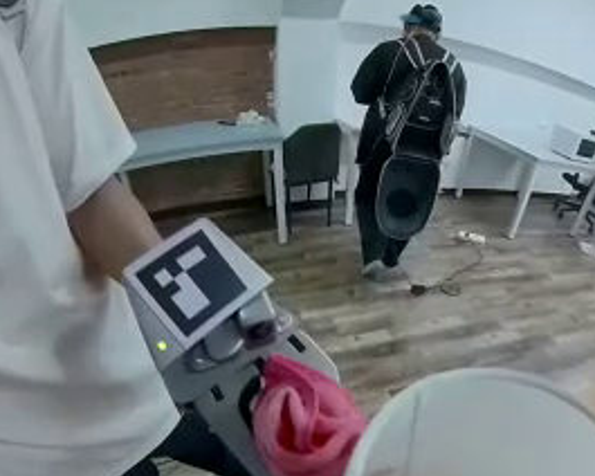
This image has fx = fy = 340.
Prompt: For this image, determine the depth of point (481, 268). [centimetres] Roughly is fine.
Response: 226 cm

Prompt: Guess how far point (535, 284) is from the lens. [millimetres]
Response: 2093 mm

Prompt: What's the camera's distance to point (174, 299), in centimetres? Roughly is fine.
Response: 21 cm

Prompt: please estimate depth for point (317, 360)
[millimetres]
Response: 237 mm

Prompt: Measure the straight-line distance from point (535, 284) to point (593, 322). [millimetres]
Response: 511 mm

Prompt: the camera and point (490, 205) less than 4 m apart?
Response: yes

